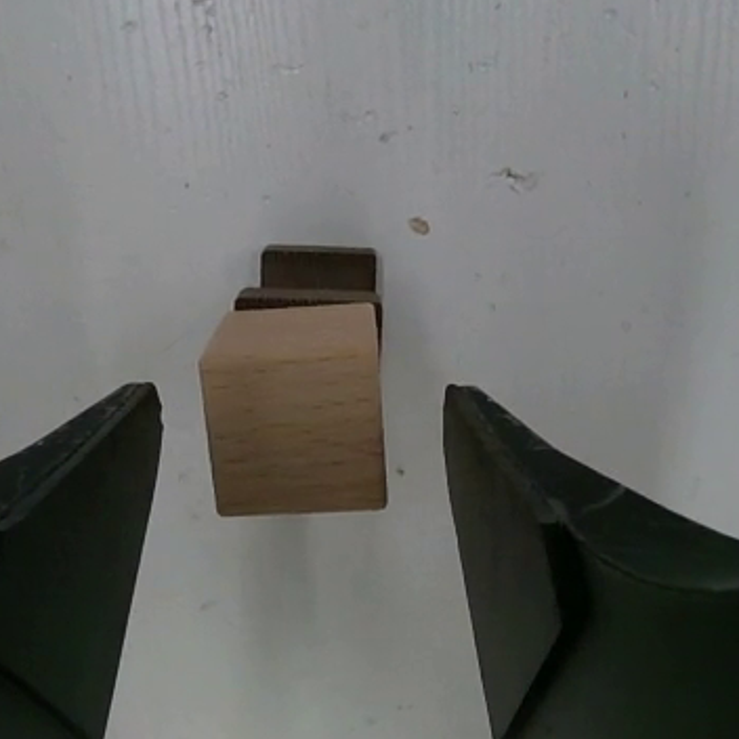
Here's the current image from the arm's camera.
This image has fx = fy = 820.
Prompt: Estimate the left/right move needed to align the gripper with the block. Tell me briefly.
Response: Approximately 0.004 m right.

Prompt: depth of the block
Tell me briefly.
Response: I'd say 0.210 m.

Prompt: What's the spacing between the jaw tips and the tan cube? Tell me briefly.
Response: About 0.013 m from the tan cube.

